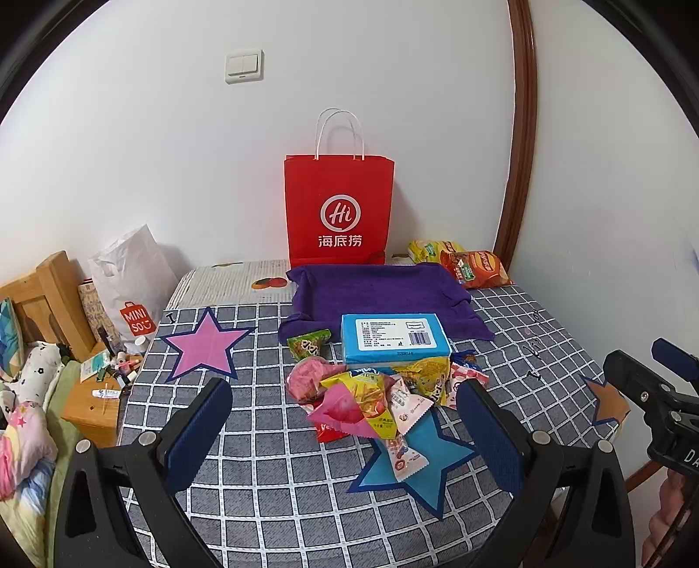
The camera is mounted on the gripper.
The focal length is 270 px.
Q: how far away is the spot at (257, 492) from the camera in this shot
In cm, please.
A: 23.1 centimeters
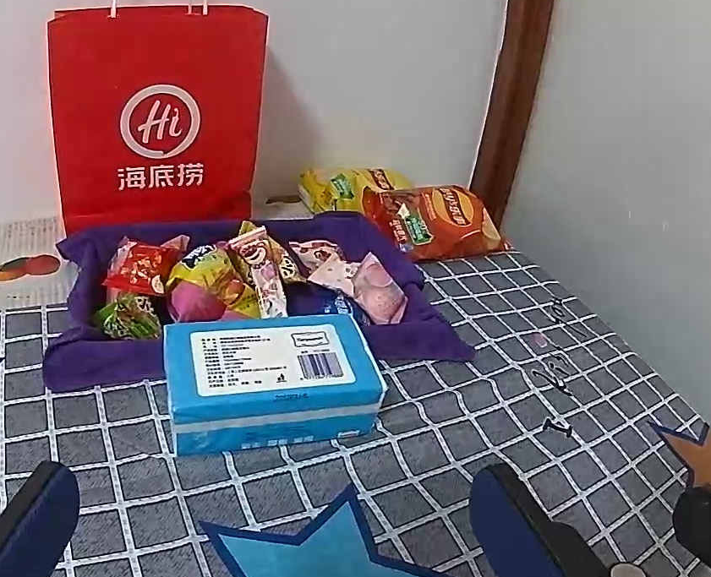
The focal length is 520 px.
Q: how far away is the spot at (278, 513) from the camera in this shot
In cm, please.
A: 33.2 centimeters
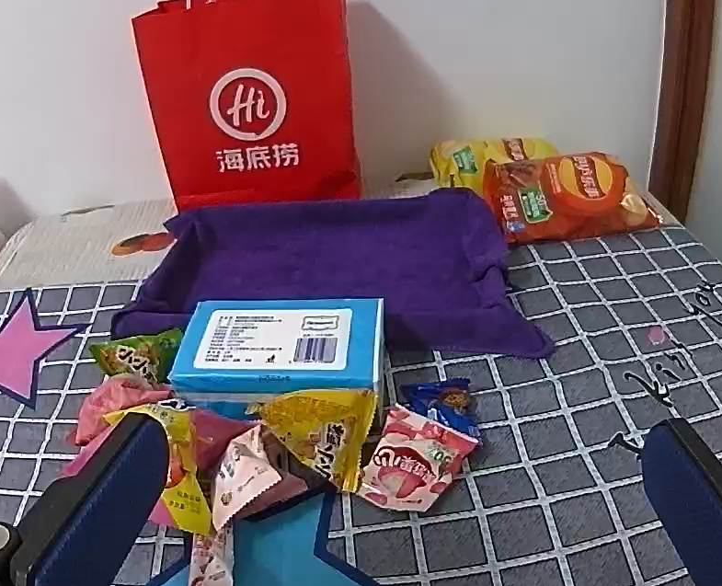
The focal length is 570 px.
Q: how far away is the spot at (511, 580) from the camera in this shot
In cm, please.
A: 30.4 centimeters
